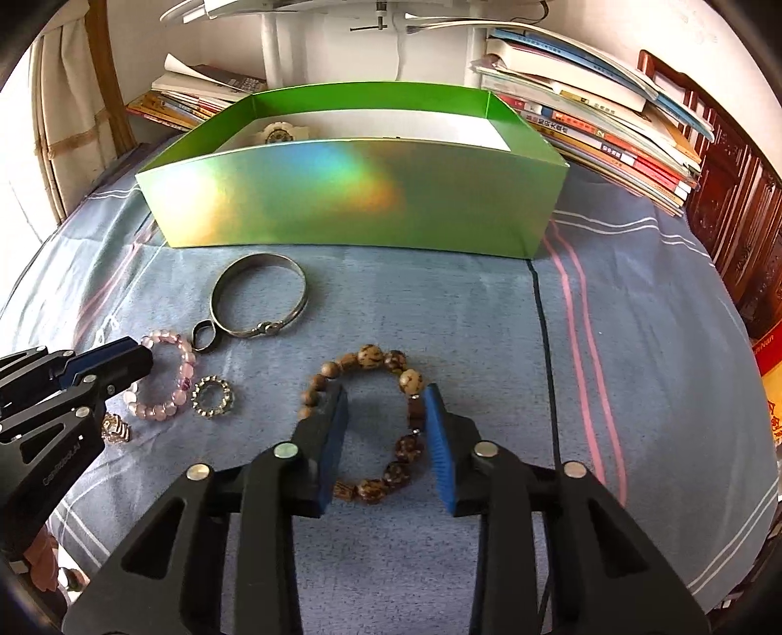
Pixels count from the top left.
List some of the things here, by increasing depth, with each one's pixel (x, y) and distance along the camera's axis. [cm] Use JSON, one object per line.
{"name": "brown wooden bead bracelet", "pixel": [408, 449], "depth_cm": 11.3}
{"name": "pink bead bracelet", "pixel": [159, 412], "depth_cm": 11.7}
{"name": "silver beaded ring", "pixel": [226, 402], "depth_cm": 12.4}
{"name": "green box", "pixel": [487, 182], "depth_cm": 14.2}

